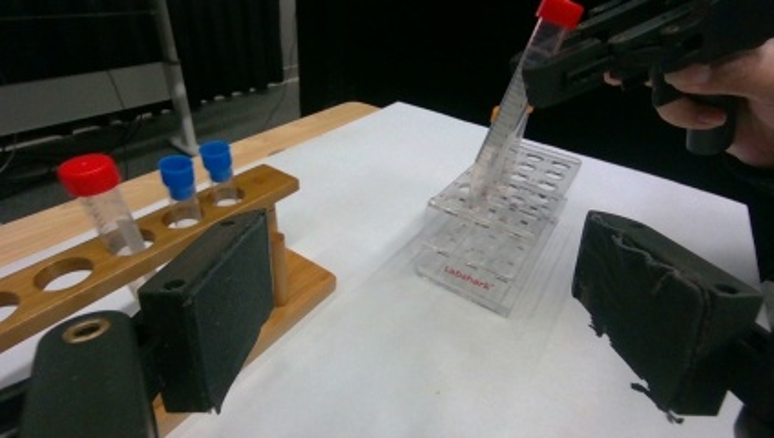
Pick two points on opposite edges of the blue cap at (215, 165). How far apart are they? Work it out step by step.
Actual span: about 2.2 cm
Endpoints: (215, 141), (215, 181)
Apparent span = 181 - 141 = 40 px
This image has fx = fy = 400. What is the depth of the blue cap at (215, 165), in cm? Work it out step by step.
Distance = focal length * actual span / apparent span = 400 * 2.2 / 40 = 22.0 cm
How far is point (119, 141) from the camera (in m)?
1.822
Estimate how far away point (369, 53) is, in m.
1.433
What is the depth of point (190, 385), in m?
0.066
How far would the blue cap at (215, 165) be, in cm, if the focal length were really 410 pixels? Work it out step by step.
Distance = focal length * actual span / apparent span = 410 * 2.2 / 40 = 22.6 cm
